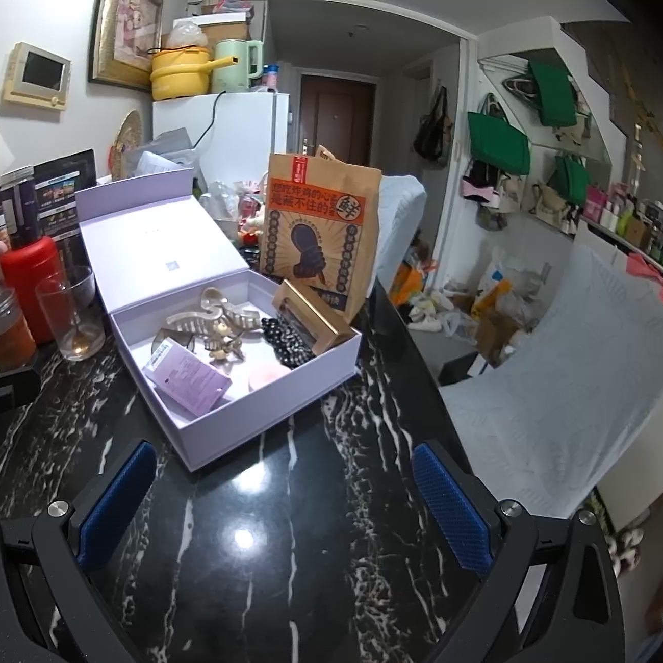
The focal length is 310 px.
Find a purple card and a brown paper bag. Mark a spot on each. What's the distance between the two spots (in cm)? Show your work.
Purple card: at (189, 380), depth ≈ 30.4 cm
Brown paper bag: at (322, 230), depth ≈ 40.0 cm
Gap in the image plane ≈ 24.1 cm
Depth gap = 40.0 − 30.4 = 9.6 cm
Total distance = √(gap in the image plane² + depth gap²) = √(24.1² + 9.6²) = 25.9 cm
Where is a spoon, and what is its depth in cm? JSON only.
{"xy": [72, 322], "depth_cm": 33.0}
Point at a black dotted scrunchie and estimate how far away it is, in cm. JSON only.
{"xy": [286, 342], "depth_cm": 36.1}
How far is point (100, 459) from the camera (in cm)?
25.5
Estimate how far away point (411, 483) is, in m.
0.254
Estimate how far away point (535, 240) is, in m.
1.571
